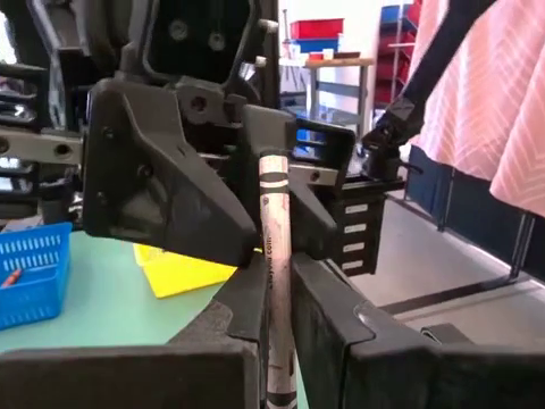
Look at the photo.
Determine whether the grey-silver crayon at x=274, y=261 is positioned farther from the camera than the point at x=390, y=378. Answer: Yes.
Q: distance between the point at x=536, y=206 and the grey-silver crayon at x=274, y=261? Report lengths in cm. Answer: 203.2 cm.
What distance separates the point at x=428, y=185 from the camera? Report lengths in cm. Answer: 257.2 cm.
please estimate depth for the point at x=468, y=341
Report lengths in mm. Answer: 304 mm.
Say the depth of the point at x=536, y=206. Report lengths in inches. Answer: 68.8 in.
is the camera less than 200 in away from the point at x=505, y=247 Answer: Yes.
